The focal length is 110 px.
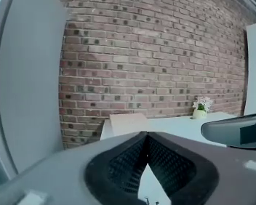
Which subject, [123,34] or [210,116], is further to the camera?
[210,116]

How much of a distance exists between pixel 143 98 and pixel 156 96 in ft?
0.342

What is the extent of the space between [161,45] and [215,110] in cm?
93.2

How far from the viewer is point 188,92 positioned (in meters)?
0.897

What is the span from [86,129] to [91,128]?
35mm

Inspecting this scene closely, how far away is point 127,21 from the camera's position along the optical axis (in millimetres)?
686

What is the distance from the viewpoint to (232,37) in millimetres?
819

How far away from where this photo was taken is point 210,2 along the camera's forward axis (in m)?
0.684

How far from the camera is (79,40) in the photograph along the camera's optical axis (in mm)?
686

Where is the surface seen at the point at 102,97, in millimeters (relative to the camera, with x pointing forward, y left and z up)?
(811, 190, 37)

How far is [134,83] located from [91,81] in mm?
314

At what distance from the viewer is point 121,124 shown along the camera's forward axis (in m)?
0.643

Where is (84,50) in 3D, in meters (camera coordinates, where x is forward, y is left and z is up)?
(0.710, 0.324, 0.357)

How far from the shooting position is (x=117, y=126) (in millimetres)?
629

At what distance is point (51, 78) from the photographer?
0.589m

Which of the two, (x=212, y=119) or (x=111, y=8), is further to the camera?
(x=212, y=119)
